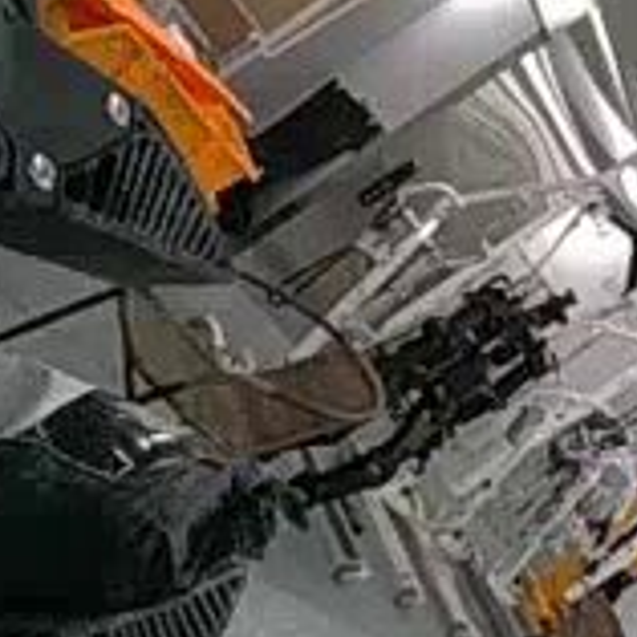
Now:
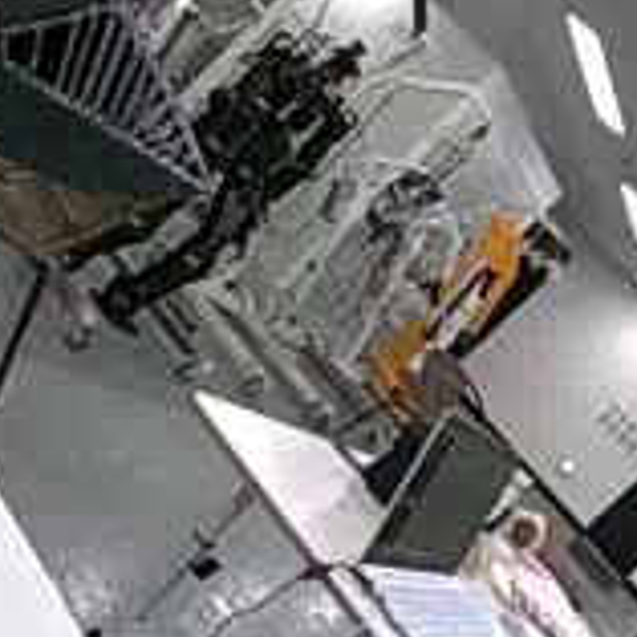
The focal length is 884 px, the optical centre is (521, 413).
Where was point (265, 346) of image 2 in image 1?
[426, 558]
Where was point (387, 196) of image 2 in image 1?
[572, 434]
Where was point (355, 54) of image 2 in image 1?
[565, 303]
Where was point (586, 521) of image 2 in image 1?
out of view
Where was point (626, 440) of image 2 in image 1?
out of view
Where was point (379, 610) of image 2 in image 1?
out of view
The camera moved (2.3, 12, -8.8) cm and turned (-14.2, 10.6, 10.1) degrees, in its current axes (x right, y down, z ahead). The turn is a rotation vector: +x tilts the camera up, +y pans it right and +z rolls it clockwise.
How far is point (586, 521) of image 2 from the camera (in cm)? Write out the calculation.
In image 1: out of view, so can't triangulate
Estimated depth ~ 772.3 cm
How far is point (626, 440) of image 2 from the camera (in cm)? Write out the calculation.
In image 1: out of view, so can't triangulate
Estimated depth ~ 781.6 cm
